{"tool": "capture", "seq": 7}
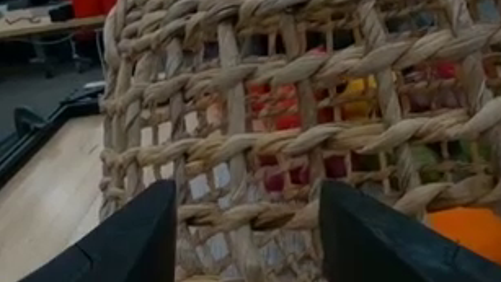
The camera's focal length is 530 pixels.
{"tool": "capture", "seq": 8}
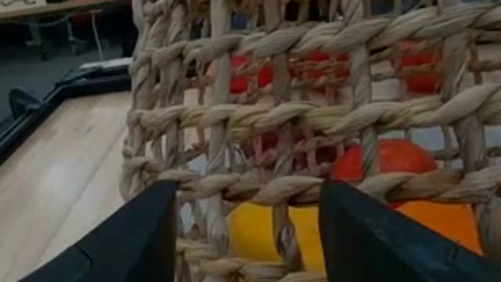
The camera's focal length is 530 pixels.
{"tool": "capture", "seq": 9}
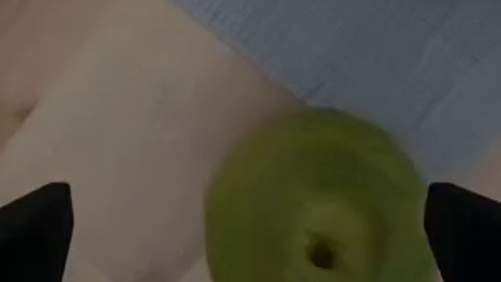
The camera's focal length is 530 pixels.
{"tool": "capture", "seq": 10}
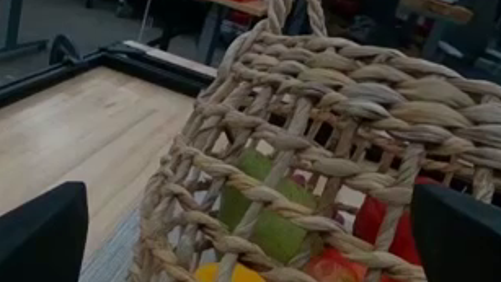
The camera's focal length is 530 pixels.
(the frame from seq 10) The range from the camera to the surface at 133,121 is 669 millimeters.
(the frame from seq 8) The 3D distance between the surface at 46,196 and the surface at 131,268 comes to 471 millimeters.
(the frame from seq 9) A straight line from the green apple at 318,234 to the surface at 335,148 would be 32 millimeters long.
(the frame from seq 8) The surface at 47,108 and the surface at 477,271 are 705 millimeters apart.
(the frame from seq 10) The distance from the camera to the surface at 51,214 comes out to 86 millimeters.
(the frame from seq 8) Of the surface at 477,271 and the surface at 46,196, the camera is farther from the surface at 46,196.
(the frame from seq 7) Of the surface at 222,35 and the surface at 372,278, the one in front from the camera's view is the surface at 372,278.
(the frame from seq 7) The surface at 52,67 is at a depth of 4228 millimeters.
